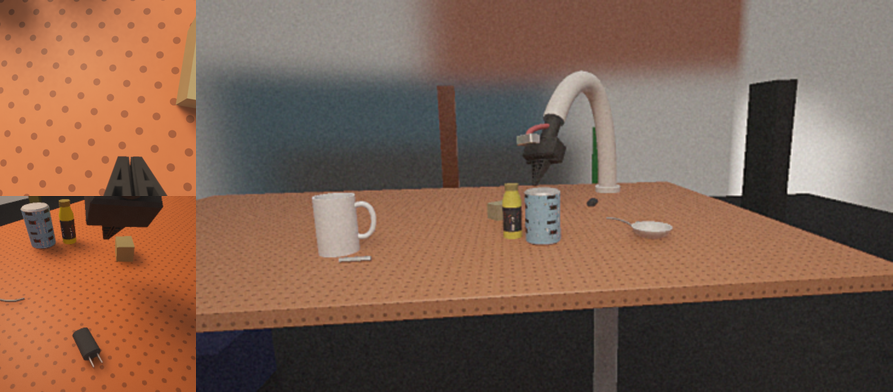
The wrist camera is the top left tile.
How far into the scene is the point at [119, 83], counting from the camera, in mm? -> approx. 192 millimetres
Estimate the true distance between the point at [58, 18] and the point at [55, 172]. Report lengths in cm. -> approx. 14.1 centimetres
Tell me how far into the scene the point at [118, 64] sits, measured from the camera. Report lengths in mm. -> approx. 195 millimetres
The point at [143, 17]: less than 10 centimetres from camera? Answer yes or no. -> no
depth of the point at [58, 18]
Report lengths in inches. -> approx. 8.3 inches
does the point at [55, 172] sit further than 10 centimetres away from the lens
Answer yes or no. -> yes
